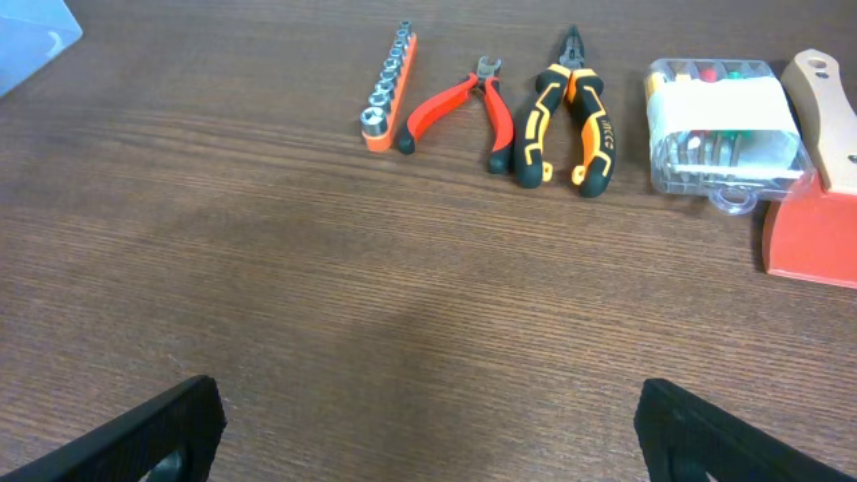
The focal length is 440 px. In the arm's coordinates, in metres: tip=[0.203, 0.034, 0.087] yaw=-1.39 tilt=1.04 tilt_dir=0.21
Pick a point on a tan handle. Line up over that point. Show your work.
Tan handle: at (810, 75)
Spot straight below the gripper: (435, 464)
Gap right in the picture ≈ 0.243 m
Gap up in the picture ≈ 0.220 m
Picture right, in the arm's axes = (cos(yaw), sin(yaw)) = (cos(-1.39), sin(-1.39)) = (0.180, -0.984)
Picture up, in the arm's axes = (-sin(yaw), cos(yaw)) = (0.984, 0.180)
Move = gap right × picture right + gap up × picture up = 0.243 × (0.180, -0.984) + 0.220 × (0.984, 0.180) = (0.260, -0.200) m
New position = tip + move = (0.203, 0.034) + (0.260, -0.200) = (0.463, -0.166) m
Distance to move = √(0.260² + (-0.200)²) = 0.328 m
Already lined up (within 0.02 m)? 0.328 ≥ 0.02, so no
